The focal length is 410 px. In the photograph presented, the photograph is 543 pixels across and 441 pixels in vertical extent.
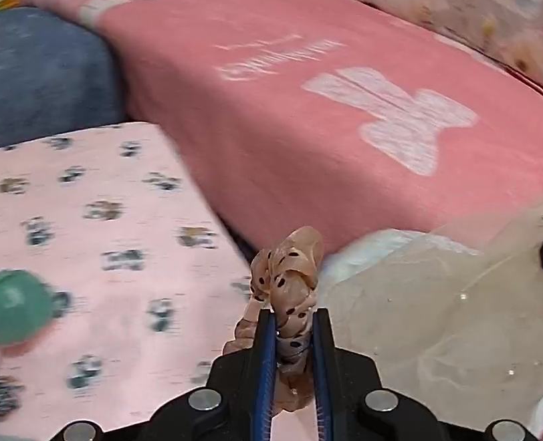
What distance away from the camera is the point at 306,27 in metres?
0.753

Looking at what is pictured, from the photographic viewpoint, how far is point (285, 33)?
2.294ft

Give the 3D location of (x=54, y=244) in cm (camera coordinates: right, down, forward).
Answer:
(-20.3, 2.3, 34.8)

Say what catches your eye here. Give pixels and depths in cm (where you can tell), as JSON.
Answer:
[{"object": "pink bed", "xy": [358, 80], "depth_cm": 61.2}, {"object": "peach dotted scrunchie", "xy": [287, 278], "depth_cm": 11.8}, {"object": "mesh", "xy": [479, 307]}]

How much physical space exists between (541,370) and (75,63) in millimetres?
783

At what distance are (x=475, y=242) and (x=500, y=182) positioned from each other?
0.144 meters

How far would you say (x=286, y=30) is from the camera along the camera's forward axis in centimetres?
71.9

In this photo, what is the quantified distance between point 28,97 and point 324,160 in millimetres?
515

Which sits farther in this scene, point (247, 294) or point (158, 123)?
point (158, 123)

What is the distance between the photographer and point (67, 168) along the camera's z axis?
421mm

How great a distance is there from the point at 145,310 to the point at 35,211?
16.3 cm

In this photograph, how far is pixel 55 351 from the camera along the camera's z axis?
279mm

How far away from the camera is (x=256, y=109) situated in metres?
0.521

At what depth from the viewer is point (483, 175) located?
50.0 centimetres

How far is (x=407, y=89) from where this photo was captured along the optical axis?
629 mm

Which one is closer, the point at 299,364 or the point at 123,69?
the point at 299,364

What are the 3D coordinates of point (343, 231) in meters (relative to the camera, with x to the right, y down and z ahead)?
(0.090, 0.014, 0.512)
